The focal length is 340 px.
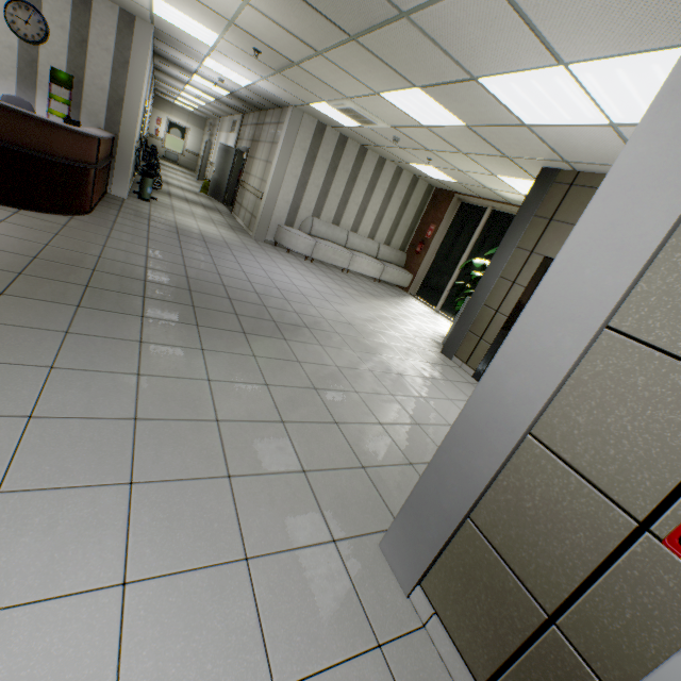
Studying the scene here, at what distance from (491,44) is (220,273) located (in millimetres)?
4314

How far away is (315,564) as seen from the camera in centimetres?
174

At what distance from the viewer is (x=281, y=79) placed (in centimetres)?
639

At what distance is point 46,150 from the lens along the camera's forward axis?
4465 mm

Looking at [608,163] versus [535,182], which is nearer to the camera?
[608,163]

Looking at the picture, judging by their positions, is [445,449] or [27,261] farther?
[27,261]

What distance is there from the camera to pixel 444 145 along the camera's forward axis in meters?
6.15

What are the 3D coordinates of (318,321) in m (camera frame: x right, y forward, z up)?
(-0.33, 5.16, 0.28)

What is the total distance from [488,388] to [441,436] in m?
2.05

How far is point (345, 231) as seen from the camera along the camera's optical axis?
398 inches

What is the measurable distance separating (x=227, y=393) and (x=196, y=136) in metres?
25.3

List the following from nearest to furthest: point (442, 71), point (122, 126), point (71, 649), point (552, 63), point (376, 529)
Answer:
1. point (71, 649)
2. point (376, 529)
3. point (552, 63)
4. point (442, 71)
5. point (122, 126)

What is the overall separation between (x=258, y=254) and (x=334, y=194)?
11.0 ft

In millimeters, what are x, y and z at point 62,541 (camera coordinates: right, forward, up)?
(-1154, 1412, -832)

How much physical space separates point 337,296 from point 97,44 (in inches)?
255

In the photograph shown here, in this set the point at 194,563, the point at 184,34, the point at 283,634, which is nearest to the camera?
the point at 283,634

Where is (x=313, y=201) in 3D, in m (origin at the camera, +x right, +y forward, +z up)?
(-0.75, 9.45, 3.85)

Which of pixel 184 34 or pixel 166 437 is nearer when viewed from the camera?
pixel 166 437

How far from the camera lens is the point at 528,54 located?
281 centimetres

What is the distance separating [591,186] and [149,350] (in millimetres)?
5681

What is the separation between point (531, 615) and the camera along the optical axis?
1.30 m

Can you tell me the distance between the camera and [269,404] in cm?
281

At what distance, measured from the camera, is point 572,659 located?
1.18 metres
